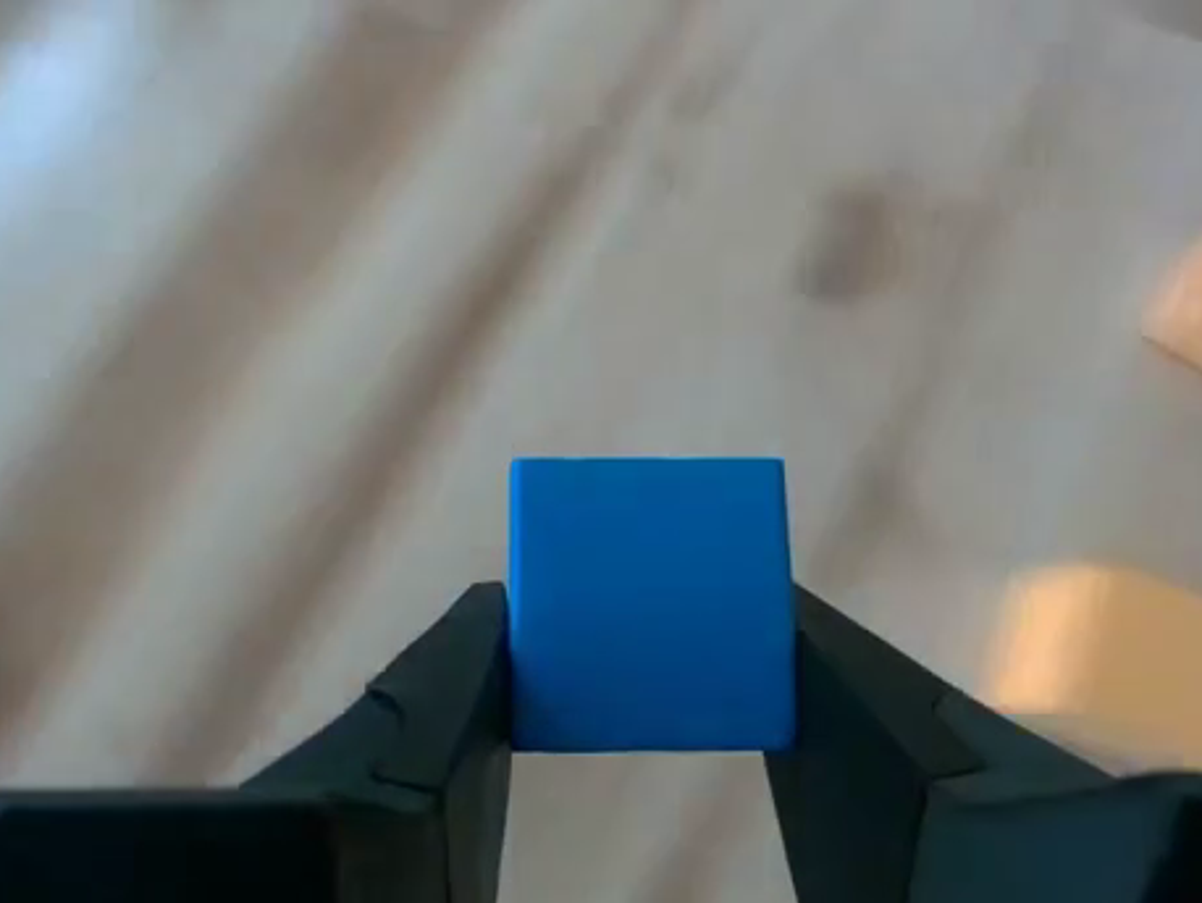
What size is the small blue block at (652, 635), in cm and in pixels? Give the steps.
Real span ≈ 2.9 cm
Opposite edges: (652, 460), (652, 749)
Span in pixels = 749 - 460 = 289 px
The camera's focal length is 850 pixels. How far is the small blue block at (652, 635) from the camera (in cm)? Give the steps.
Distance = focal length × real span / span in pixels = 850 × 2.9 / 289 = 8.5 cm
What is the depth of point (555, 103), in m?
0.222
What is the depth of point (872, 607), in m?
0.186
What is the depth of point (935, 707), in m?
0.073
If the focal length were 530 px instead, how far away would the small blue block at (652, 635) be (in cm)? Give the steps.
Distance = focal length × real span / span in pixels = 530 × 2.9 / 289 = 5.3 cm
